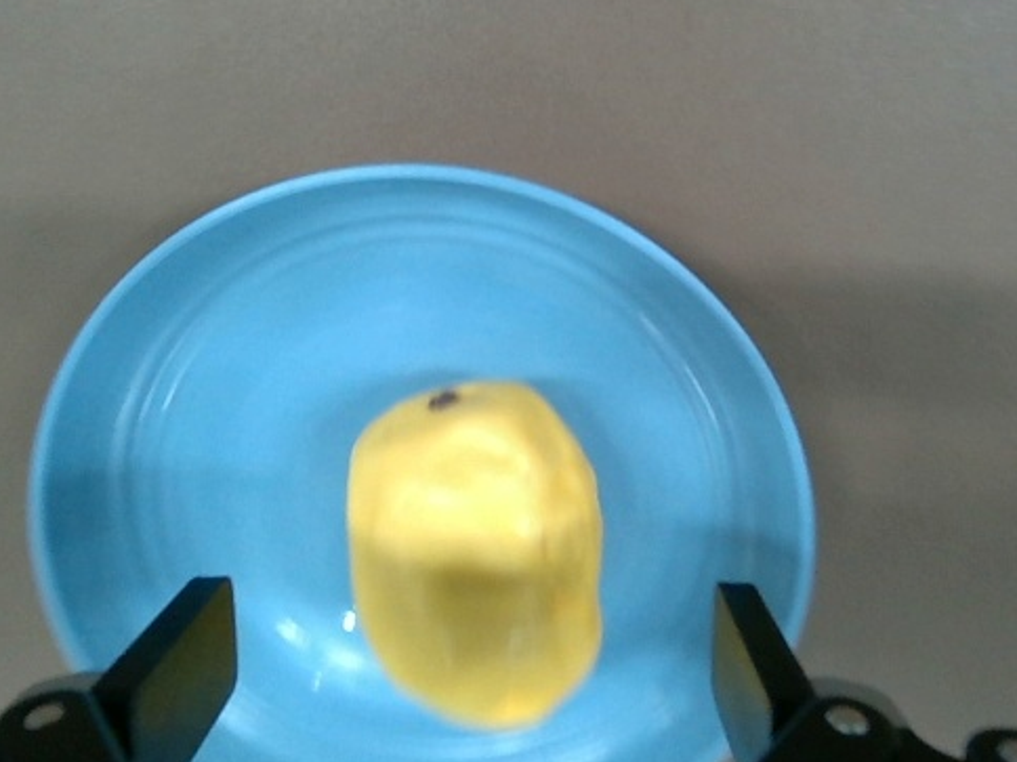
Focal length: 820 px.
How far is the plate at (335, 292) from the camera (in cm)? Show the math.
Physical size ≈ 19.5 cm
Edge pixels: (32, 485), (807, 485)
Size in pixels = 807 − 32 = 775 px
Depth = focal length × physical size ÷ size in pixels = 820 × 19.5 ÷ 775 = 20.6 cm
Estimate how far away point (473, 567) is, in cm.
18.0
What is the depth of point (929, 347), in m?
0.215
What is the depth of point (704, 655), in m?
0.221
